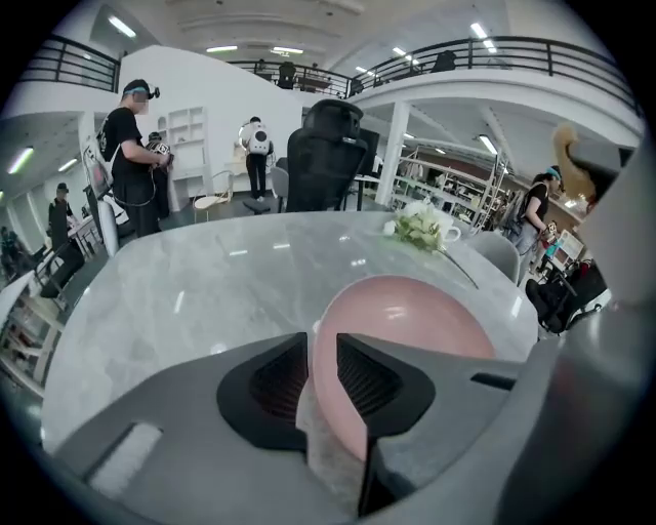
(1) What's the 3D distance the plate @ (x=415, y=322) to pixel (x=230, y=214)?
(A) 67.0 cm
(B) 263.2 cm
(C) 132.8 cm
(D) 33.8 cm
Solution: (B)
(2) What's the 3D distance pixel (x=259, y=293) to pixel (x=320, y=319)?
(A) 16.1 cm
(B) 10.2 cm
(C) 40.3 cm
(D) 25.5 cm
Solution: (B)
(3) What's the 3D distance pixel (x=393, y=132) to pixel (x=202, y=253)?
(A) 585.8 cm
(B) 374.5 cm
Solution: (B)
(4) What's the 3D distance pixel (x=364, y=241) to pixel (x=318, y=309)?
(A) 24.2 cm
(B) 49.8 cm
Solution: (A)
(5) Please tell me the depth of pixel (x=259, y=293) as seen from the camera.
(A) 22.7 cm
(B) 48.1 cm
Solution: (A)
